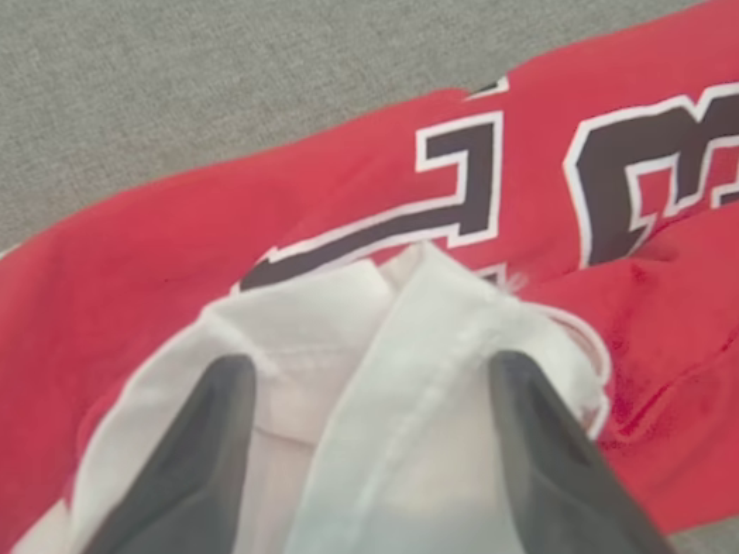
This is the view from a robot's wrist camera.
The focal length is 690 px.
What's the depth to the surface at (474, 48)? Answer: About 20.8 centimeters.
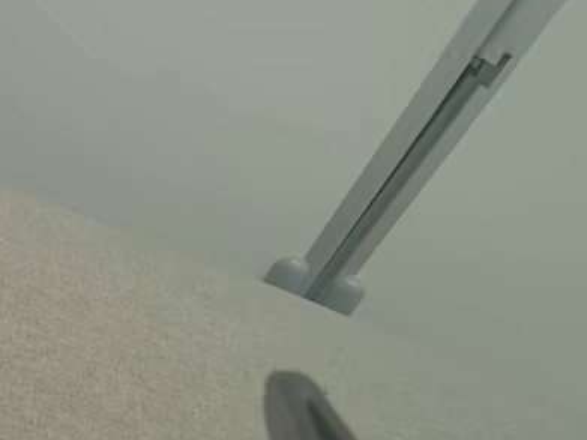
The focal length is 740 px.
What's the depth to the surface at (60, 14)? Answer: About 61.1 centimeters.
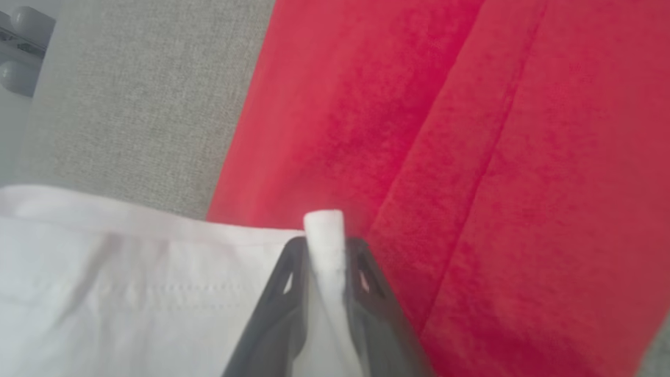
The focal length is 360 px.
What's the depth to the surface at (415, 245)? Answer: About 10.5 centimeters.
